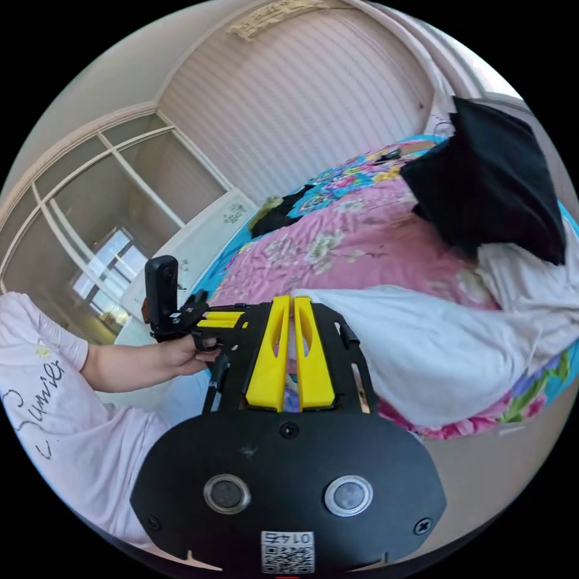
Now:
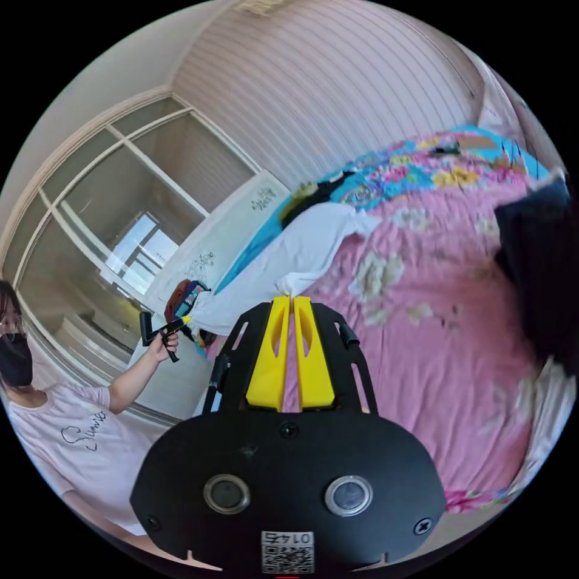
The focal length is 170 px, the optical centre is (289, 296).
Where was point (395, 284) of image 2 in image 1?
[337, 245]
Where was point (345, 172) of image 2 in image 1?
[306, 186]
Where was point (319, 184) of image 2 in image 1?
[284, 197]
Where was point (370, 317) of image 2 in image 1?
[319, 269]
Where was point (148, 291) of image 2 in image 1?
[123, 296]
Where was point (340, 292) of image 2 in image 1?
[298, 262]
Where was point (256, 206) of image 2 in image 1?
[228, 220]
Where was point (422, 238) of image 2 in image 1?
[357, 215]
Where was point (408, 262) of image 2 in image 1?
[348, 231]
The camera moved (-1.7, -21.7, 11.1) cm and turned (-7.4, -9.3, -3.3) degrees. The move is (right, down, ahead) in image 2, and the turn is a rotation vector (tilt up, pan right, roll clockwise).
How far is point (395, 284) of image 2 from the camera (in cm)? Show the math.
Match in image 1: (337, 245)
Lens distortion: too large to triangulate
Estimated depth ~ 43.4 cm
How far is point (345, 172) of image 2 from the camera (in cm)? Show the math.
Match in image 1: (306, 186)
Lens distortion: too large to triangulate
Estimated depth ~ 124.5 cm
